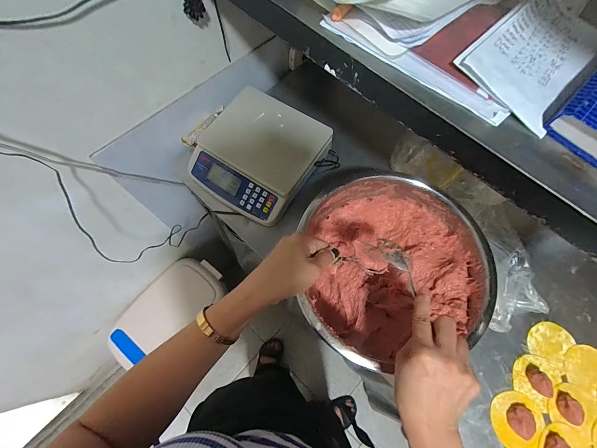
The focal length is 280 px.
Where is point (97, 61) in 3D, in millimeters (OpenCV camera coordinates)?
(-286, -232, 391)

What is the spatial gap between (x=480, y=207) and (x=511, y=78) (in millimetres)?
297

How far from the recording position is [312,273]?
281 millimetres

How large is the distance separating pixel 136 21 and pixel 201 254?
0.652 m

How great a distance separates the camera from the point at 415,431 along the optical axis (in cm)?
26.9

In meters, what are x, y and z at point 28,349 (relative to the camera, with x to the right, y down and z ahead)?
(-0.656, 0.305, 0.669)

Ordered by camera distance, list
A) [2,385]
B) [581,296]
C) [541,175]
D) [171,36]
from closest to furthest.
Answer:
[541,175] → [171,36] → [581,296] → [2,385]

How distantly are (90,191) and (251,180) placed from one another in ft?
0.982

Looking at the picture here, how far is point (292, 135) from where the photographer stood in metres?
0.536

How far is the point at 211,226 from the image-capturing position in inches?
34.95

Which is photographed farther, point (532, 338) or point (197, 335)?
point (532, 338)

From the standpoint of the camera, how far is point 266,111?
54.6cm

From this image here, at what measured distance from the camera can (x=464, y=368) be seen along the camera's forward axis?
0.266 metres

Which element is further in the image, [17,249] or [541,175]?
[17,249]

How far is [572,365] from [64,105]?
0.917 metres

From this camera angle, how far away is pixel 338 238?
48.5 cm

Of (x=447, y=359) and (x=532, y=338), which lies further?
(x=532, y=338)

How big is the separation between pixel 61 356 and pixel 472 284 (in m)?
1.024

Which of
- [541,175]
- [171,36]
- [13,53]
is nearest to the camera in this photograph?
[541,175]

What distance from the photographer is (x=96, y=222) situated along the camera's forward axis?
22.57 inches

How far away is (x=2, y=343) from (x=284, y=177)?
2.353 feet

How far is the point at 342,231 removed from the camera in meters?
0.488

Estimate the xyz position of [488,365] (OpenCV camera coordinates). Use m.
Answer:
(0.318, 0.237, 0.461)
